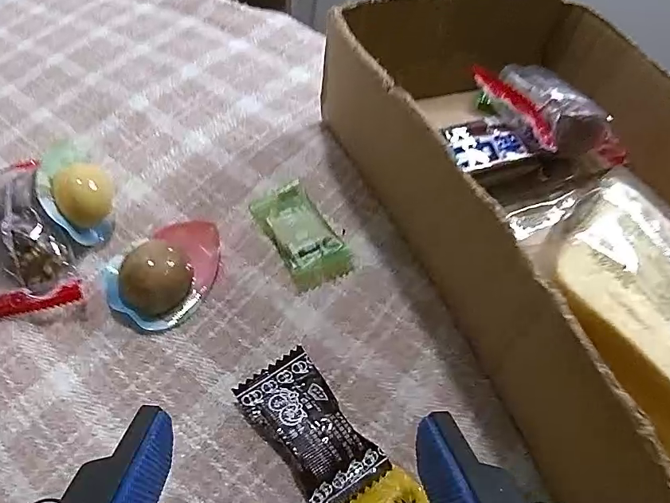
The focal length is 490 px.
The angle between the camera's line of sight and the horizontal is 54 degrees.
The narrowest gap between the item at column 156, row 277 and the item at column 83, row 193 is 0.03 m.
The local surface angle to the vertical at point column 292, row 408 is 76 degrees.
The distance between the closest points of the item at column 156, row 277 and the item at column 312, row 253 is 0.03 m.
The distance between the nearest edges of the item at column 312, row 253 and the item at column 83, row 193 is 0.06 m.
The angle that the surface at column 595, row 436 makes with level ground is 84 degrees.
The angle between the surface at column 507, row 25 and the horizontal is 80 degrees.
